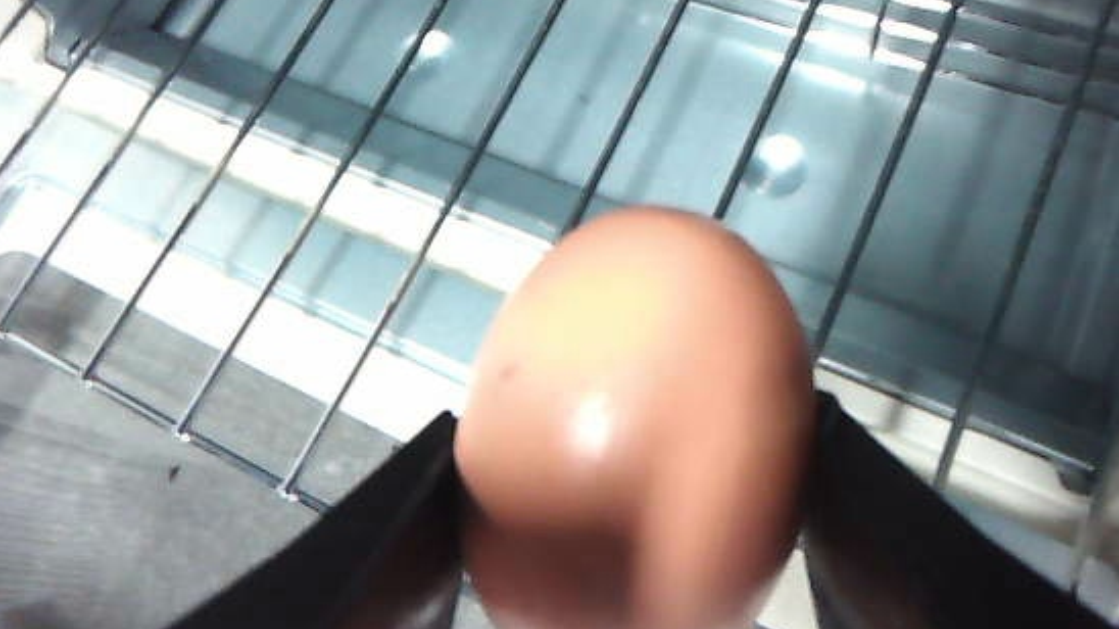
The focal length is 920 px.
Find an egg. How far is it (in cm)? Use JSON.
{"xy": [634, 442], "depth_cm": 9.5}
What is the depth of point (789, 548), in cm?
10.0
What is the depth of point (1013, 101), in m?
0.229
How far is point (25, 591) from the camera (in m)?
0.228
